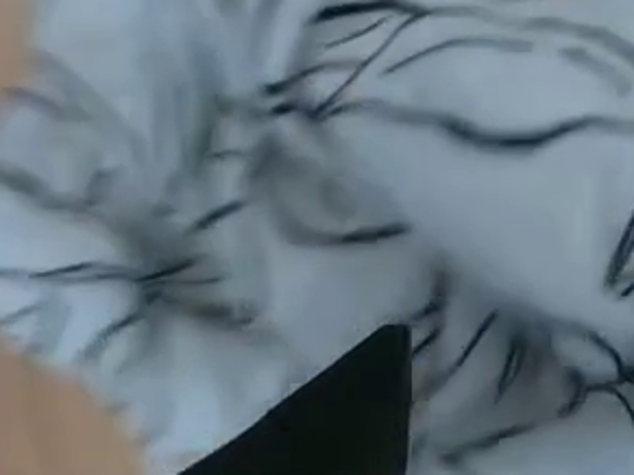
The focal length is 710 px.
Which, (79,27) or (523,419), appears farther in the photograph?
(79,27)

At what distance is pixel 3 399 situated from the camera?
0.21 metres

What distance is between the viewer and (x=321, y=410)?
77 millimetres

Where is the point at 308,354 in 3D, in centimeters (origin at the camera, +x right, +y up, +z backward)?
(-0.1, -2.0, -12.5)

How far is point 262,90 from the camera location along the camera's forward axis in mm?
127

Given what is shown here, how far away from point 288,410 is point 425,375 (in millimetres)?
41

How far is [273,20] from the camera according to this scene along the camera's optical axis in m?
0.13

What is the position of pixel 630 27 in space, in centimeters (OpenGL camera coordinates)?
(5.2, 3.5, -11.0)

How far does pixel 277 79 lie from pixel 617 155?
0.191 feet

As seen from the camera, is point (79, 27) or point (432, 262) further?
point (79, 27)

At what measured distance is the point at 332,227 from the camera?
12.0 cm

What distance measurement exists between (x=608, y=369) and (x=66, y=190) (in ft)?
0.38

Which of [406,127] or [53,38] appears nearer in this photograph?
[406,127]

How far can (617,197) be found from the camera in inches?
3.96

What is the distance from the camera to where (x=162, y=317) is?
0.500 ft

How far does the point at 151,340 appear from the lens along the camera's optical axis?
15.3cm

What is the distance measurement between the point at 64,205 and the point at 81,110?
0.02 meters

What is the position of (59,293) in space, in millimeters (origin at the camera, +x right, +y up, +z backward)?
(-52, -12, -160)

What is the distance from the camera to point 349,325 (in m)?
0.12

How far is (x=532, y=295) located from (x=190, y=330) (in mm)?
74

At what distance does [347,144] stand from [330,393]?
4.2 cm
